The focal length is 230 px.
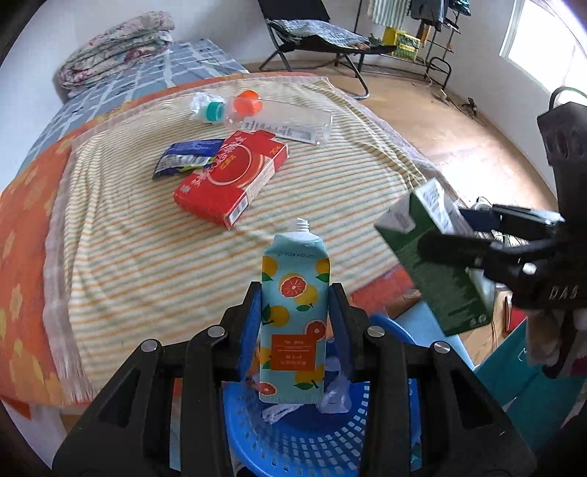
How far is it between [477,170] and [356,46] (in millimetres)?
988

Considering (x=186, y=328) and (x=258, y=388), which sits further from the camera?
(x=186, y=328)

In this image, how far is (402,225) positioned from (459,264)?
0.043m

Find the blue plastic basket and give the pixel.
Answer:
[293,440]

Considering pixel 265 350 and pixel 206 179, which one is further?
pixel 206 179

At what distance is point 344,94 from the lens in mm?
475

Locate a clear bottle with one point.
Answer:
[282,117]

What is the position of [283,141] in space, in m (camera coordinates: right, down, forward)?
(-0.016, -0.132, 0.315)

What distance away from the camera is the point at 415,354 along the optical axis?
6.5 cm

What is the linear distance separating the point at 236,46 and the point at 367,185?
70.67 inches

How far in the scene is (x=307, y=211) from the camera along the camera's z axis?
248mm

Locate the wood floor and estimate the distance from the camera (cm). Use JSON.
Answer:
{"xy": [477, 139], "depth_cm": 124.4}

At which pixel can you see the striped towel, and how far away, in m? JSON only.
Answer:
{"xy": [146, 239], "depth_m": 0.204}

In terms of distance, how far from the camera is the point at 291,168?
28.5cm

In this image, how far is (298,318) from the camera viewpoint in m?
0.110

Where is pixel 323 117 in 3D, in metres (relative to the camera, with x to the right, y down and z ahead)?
(0.042, -0.165, 0.295)

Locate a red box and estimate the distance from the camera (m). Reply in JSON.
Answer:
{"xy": [231, 175], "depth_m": 0.230}

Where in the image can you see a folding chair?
(296, 10)

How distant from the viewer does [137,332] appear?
0.156 m

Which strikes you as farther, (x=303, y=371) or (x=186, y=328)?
(x=186, y=328)

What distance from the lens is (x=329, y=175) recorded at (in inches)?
11.26

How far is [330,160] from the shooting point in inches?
12.02

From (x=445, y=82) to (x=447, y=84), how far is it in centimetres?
12.1
